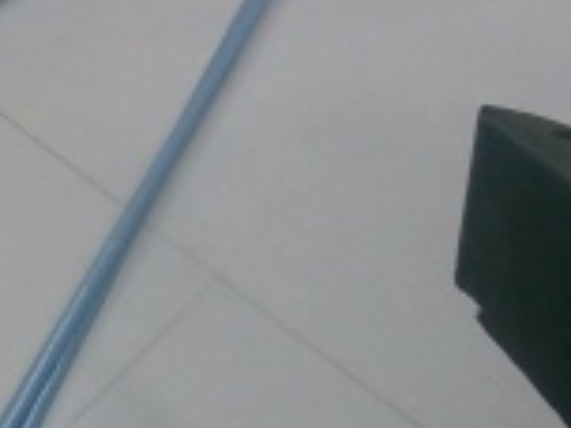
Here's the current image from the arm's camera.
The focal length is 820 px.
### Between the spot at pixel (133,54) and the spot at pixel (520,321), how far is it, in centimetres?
The distance from the spot at pixel (520,321) to the spot at pixel (133,54) is 18.3 centimetres.

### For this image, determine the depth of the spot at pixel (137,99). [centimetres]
The distance from the camera to the spot at pixel (137,99) is 24.2 centimetres.

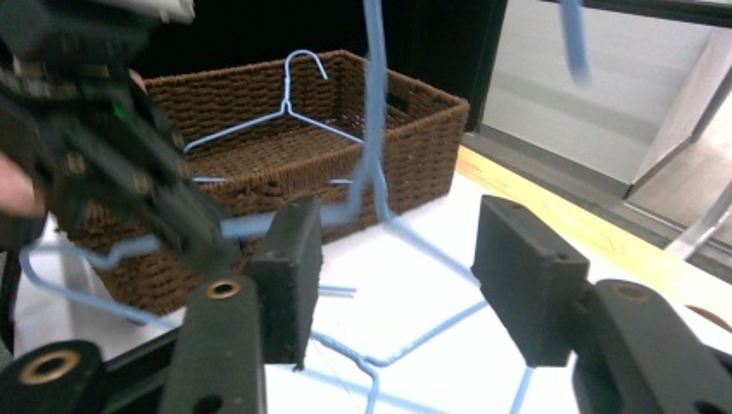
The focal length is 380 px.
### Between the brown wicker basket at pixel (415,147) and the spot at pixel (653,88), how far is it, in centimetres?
The distance from the spot at pixel (653,88) to the brown wicker basket at pixel (415,147) is 144.9 centimetres.

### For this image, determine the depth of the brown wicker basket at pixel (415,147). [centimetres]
The distance from the camera to the brown wicker basket at pixel (415,147) is 39.5 centimetres.

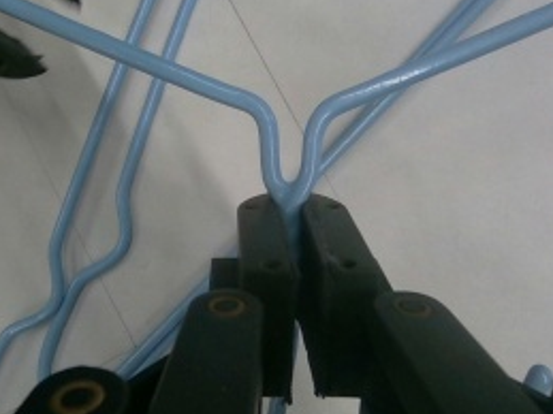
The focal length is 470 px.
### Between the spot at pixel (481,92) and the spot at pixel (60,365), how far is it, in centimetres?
The distance from the spot at pixel (60,365) to the spot at pixel (481,92) is 18.6 centimetres.

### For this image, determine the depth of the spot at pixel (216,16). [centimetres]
The distance from the camera to the spot at pixel (216,16) is 17.2 centimetres.

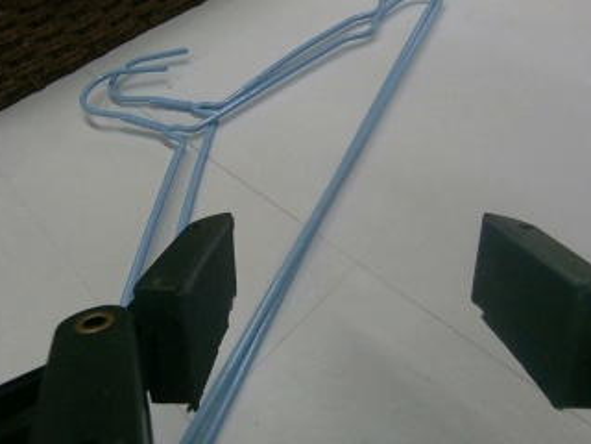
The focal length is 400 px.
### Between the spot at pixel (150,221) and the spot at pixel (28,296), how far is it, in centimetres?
The distance from the spot at pixel (28,296) to the spot at pixel (150,221) is 6.6 centimetres.

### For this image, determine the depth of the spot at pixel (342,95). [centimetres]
The distance from the camera to the spot at pixel (342,95) is 25.4 centimetres.

